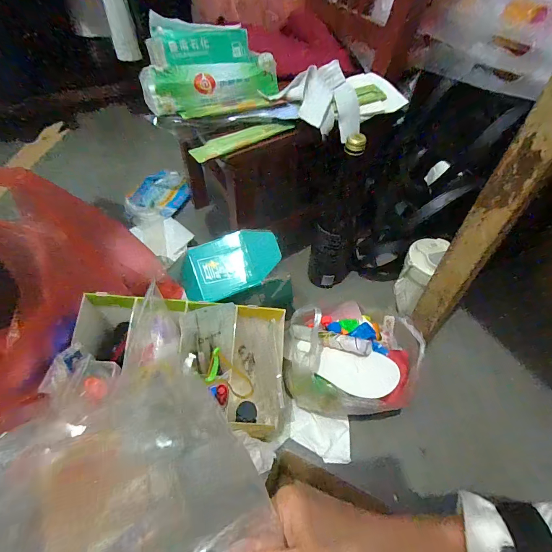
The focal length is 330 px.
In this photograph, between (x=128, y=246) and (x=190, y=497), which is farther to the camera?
(x=128, y=246)

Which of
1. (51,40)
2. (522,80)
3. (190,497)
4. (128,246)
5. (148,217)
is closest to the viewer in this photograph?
(522,80)

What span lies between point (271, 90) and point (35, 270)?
0.39 metres

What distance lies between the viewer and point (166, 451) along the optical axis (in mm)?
471

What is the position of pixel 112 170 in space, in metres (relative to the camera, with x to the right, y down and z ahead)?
(-0.555, -0.357, 1.123)

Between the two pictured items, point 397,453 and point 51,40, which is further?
point 51,40

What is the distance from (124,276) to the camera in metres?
0.53

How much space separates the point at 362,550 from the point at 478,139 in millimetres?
522

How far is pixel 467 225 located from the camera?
0.41 meters

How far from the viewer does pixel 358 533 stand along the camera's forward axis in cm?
23.4

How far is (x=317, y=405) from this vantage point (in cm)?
48.5

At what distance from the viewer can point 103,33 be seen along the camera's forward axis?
919 mm

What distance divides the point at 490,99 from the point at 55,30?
1.08 meters

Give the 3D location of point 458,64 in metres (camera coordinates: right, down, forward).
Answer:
(0.263, -0.304, 0.475)

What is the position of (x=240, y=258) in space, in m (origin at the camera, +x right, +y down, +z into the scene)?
(-0.053, -0.026, 0.485)

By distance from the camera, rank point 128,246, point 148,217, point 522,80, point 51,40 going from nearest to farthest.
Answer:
1. point 522,80
2. point 128,246
3. point 148,217
4. point 51,40

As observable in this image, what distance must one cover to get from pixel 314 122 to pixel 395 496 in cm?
53.7

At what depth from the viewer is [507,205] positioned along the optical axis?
352 millimetres

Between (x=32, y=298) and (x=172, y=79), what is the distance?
1.038ft

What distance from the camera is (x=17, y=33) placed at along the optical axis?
864mm

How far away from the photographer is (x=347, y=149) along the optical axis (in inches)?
18.56

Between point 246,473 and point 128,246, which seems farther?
point 128,246

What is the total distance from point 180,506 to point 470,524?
0.39 m
